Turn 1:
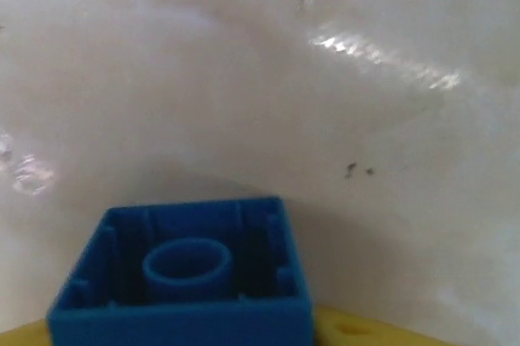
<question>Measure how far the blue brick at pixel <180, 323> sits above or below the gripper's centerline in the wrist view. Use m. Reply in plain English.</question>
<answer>In the eye-in-hand camera, the up/down gap between the gripper's aim and the blue brick at pixel <180, 323> is 0.028 metres up.</answer>
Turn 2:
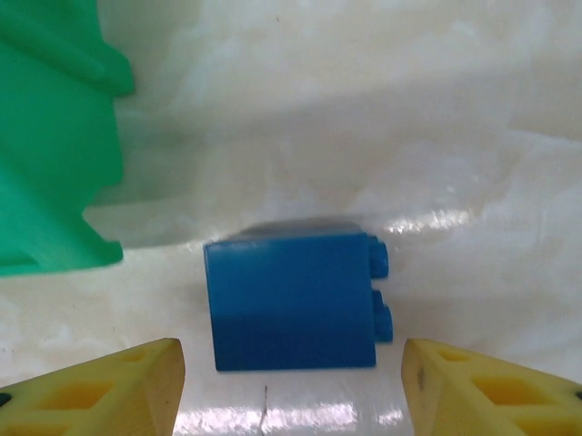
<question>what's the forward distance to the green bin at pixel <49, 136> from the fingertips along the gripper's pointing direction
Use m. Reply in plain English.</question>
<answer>Only counting the approach direction, the green bin at pixel <49, 136> is forward of the fingertip plane by 0.017 metres.</answer>
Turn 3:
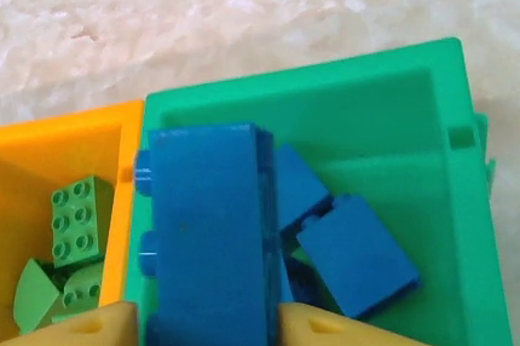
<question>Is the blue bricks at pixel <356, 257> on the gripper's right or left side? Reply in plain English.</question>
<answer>To center on the blue bricks at pixel <356, 257>, the arm must translate right.</answer>
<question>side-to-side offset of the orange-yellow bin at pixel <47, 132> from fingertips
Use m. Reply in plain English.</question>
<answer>Seen from the wrist camera, the orange-yellow bin at pixel <47, 132> is offset from the fingertips by 0.075 metres to the left.</answer>
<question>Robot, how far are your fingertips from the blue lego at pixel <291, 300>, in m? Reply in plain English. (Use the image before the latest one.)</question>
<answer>The blue lego at pixel <291, 300> lies roughly 0.019 metres from the fingertips.</answer>
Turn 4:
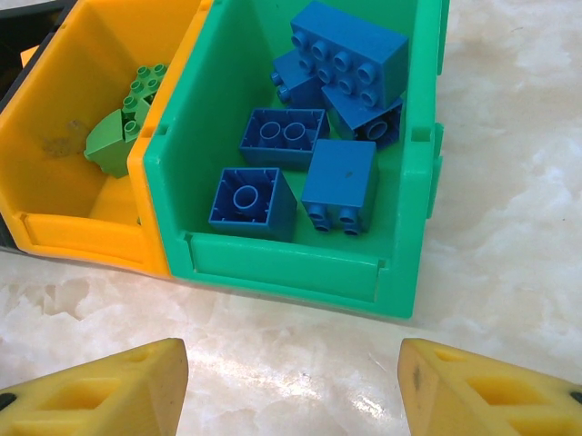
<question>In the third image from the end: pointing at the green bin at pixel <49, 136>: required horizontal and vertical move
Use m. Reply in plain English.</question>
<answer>Pointing the fingers straight at the green bin at pixel <49, 136> calls for a shift of 0.058 metres to the left and 0.054 metres up.</answer>
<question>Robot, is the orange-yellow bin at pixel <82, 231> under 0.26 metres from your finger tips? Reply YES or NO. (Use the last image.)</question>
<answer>YES</answer>
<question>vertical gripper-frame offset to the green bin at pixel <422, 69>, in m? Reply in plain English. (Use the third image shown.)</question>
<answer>In the end effector's frame, the green bin at pixel <422, 69>'s up/down displacement from the approach line is 0.028 metres up.</answer>
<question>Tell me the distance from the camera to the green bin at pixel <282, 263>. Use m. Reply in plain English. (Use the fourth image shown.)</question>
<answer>Seen from the camera, the green bin at pixel <282, 263> lies at a depth of 0.159 metres.</answer>
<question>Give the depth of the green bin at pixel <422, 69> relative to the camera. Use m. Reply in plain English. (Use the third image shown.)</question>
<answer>The camera sees the green bin at pixel <422, 69> at a depth of 0.153 metres.</answer>
